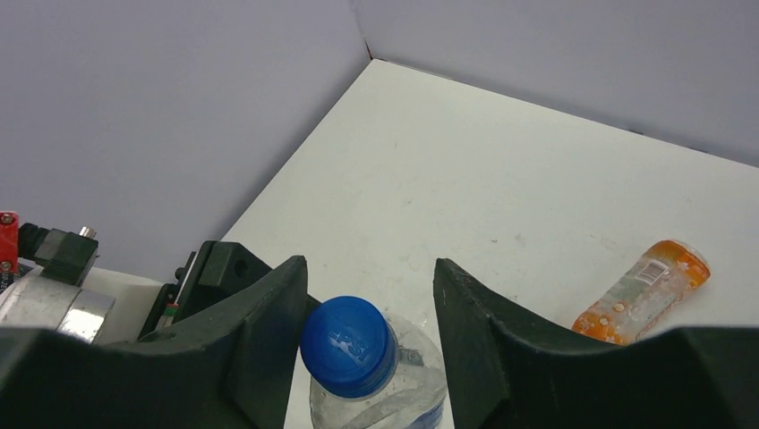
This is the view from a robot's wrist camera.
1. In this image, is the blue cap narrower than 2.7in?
Yes
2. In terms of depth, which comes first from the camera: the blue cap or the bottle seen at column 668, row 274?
The blue cap
